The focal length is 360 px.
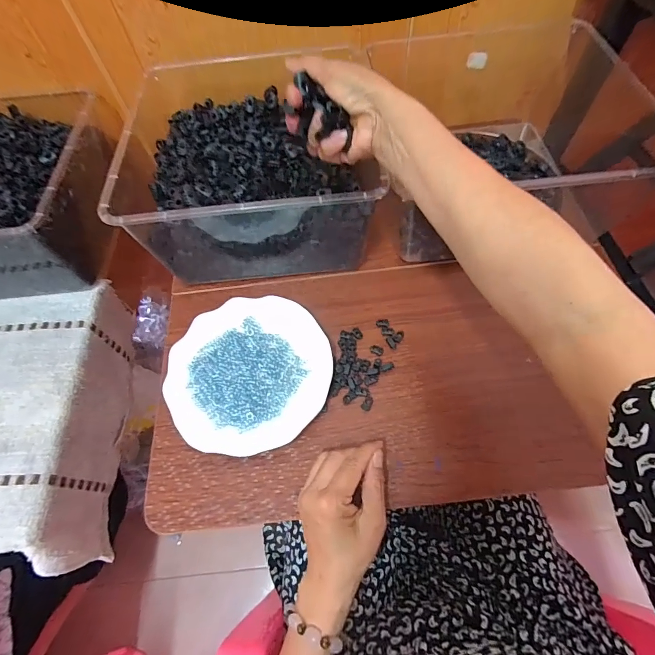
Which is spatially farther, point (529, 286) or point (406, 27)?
point (406, 27)

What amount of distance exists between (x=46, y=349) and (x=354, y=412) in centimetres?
42.2

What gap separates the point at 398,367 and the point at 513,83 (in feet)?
1.67

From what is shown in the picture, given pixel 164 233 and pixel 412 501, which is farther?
pixel 164 233

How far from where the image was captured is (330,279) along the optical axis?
1.604 feet

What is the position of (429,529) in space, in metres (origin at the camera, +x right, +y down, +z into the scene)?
(0.143, 0.284, 0.512)

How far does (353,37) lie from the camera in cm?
51.7

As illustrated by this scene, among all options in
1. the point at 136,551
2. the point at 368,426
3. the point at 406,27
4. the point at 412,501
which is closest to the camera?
the point at 412,501

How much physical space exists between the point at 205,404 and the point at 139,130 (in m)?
0.48

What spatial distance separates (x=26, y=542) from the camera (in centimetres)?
38.3

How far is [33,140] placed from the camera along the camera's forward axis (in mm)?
484

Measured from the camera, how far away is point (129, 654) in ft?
2.26

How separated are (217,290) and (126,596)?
84.2 cm

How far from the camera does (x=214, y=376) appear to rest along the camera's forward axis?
411mm

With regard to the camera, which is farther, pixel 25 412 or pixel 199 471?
pixel 25 412

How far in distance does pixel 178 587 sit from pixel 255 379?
639mm

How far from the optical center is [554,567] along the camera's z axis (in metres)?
0.42

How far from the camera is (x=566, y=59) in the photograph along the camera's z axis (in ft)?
1.78

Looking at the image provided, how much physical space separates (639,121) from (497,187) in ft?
1.22

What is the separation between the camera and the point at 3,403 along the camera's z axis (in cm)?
44.6

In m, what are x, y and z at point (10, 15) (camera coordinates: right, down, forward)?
(-0.395, -0.388, 0.452)

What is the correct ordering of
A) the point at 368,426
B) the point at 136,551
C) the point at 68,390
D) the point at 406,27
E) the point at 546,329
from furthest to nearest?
the point at 136,551
the point at 406,27
the point at 68,390
the point at 368,426
the point at 546,329

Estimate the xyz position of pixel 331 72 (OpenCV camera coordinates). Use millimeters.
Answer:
(3, -221, 315)
